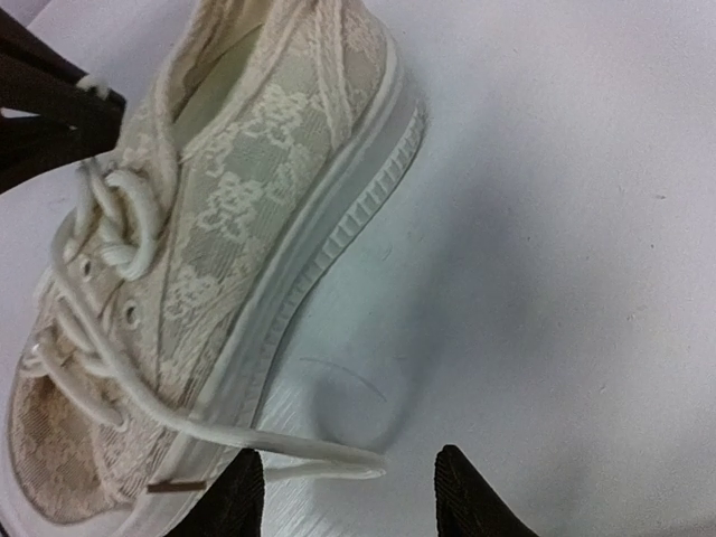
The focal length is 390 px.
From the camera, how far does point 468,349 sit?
0.420 feet

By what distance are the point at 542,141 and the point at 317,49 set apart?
0.103m

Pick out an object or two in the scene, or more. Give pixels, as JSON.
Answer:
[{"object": "loose lace", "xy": [324, 453]}]

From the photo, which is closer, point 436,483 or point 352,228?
point 436,483

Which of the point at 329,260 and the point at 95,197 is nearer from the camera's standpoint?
the point at 95,197

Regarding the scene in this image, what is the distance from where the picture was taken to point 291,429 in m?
0.132

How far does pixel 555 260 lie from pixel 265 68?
116 millimetres

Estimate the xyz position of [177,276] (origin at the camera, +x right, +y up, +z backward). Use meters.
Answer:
(-0.043, -0.002, -0.090)

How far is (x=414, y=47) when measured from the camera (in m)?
0.164

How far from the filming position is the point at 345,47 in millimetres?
92

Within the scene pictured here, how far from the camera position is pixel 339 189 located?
115 mm

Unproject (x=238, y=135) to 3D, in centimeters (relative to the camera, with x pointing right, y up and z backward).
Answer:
(-2.8, 3.3, -9.0)

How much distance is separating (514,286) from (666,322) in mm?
68

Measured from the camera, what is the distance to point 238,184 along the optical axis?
3.53 inches

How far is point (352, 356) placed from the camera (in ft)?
0.442

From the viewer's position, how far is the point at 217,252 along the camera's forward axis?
90 mm

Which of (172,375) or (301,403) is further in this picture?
(301,403)

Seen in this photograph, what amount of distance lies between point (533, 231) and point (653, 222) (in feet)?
0.189
